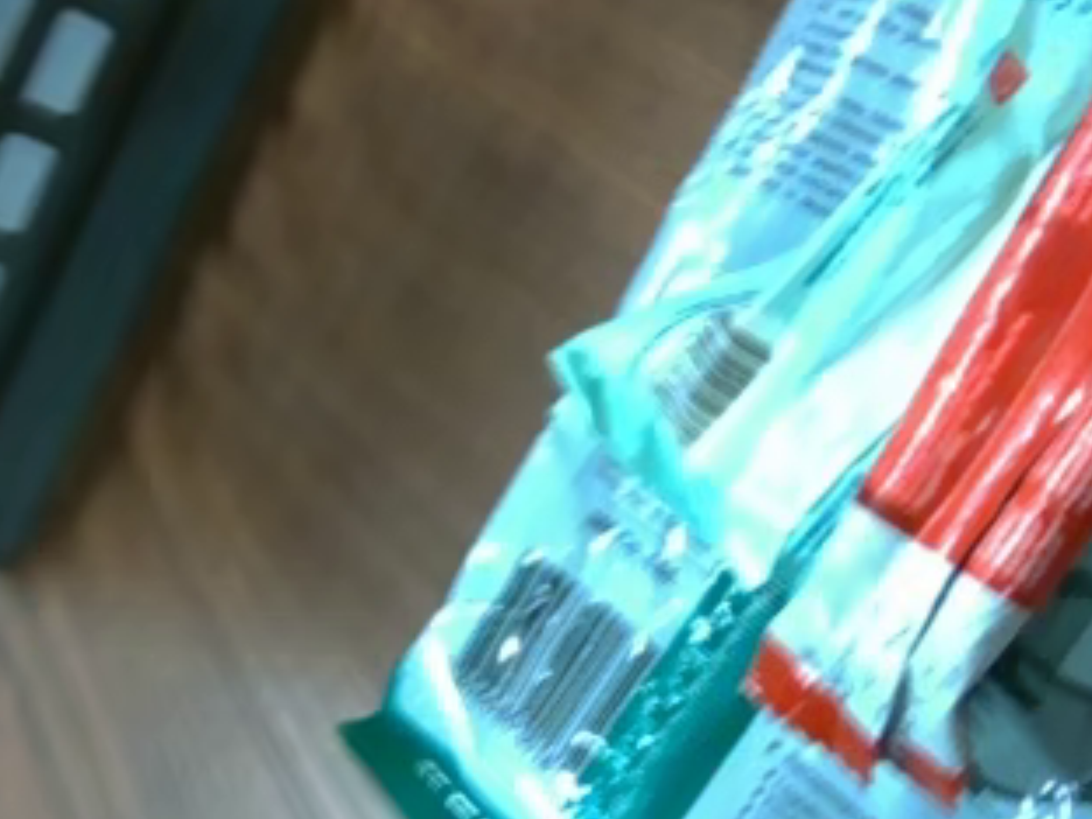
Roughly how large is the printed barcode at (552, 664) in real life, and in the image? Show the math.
Real size ~ 3.1 cm
Edges: (504, 725), (603, 602)
Size in pixels = sqrt((603 - 504)**2 + (725 - 602)**2) = 158 px
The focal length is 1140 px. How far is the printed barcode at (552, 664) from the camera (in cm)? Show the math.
Depth = focal length * real size / size in pixels = 1140 * 3.1 / 158 = 22.4 cm
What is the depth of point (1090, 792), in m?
0.15
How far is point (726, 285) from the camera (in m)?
0.17
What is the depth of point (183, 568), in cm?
31.7
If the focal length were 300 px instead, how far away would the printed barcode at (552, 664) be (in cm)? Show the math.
Depth = focal length * real size / size in pixels = 300 * 3.1 / 158 = 5.9 cm
